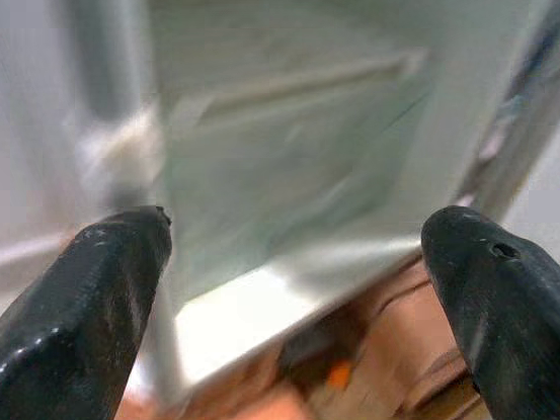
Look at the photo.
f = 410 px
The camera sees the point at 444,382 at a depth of 0.572 meters.
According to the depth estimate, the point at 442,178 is 0.564 meters from the camera.
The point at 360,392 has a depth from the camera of 0.669 meters.
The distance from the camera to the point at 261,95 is 0.349 meters.
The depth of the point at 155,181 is 0.228 meters.
